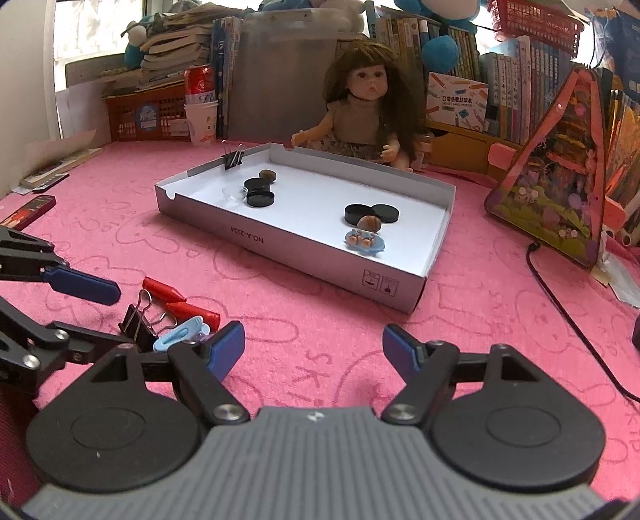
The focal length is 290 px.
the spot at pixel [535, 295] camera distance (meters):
0.232
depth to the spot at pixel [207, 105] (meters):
0.540
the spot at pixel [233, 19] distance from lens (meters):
0.485
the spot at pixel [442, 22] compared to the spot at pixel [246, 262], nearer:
spot at pixel [246, 262]
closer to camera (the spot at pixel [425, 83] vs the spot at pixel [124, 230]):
spot at pixel [124, 230]
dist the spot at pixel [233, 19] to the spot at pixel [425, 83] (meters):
0.432
